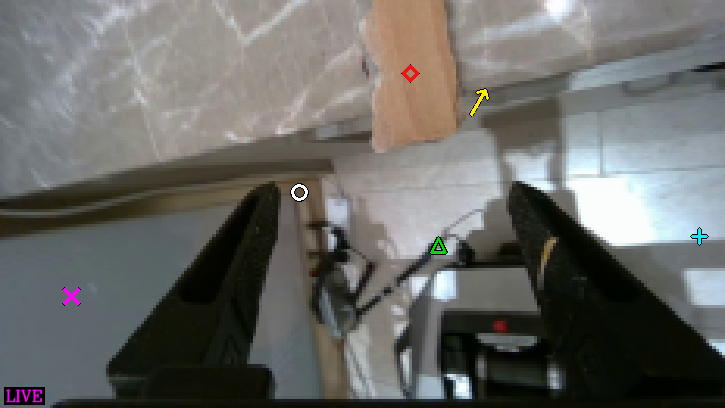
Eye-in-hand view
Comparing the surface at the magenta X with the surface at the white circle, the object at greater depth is the surface at the white circle.
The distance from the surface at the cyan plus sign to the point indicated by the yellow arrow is 0.929 metres.
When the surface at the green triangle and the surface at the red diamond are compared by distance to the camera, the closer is the surface at the red diamond.
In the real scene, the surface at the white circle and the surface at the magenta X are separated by 0.667 metres, point to point.
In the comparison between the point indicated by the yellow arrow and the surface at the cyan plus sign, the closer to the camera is the point indicated by the yellow arrow.
